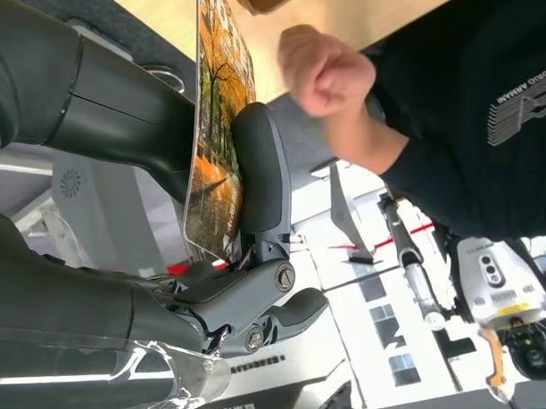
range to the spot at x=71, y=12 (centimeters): 119.5
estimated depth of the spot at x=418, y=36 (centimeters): 79.1
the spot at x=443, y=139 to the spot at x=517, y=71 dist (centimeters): 15.7
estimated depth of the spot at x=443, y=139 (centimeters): 74.1
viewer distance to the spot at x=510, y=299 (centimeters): 157.7
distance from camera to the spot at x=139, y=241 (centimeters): 122.0
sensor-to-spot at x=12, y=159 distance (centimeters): 183.0
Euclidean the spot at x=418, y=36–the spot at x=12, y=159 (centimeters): 191.3
